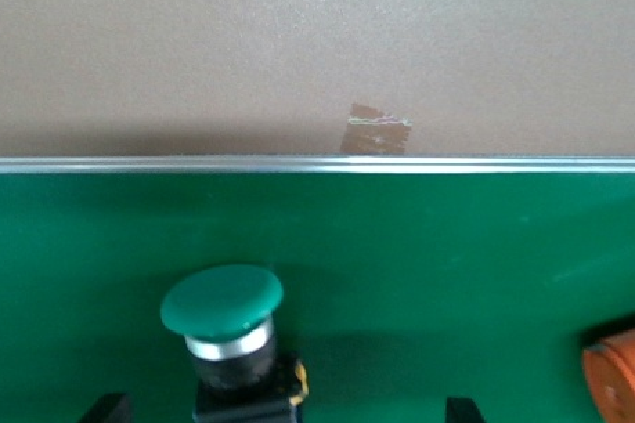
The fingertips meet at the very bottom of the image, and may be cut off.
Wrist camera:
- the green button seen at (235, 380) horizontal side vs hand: left
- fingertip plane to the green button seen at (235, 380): 0.8 centimeters
